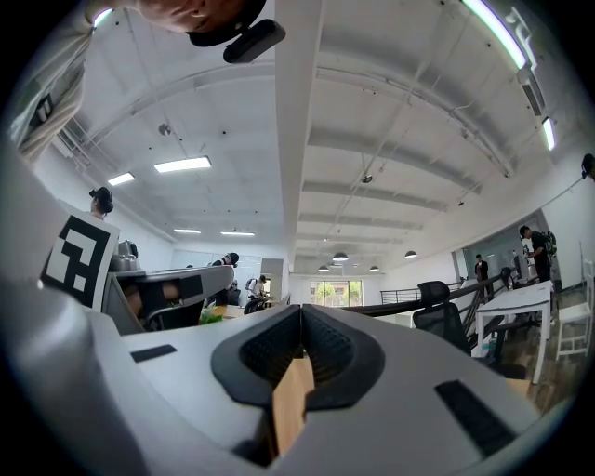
* **line length the surface at (361, 255) to the surface at (381, 237) (metres):** 1.28
* **the surface at (402, 127) z-depth (metres):** 1.77
* **the surface at (361, 255) camera distance (metres):** 6.43
* **front-most of the surface at (188, 146), the surface at (298, 293):** surface at (188, 146)
* **the surface at (322, 154) distance from lens (metres):** 2.63
* **depth reading for the surface at (381, 237) (metres):** 5.93
* **the surface at (356, 145) camera range (metres):** 2.25
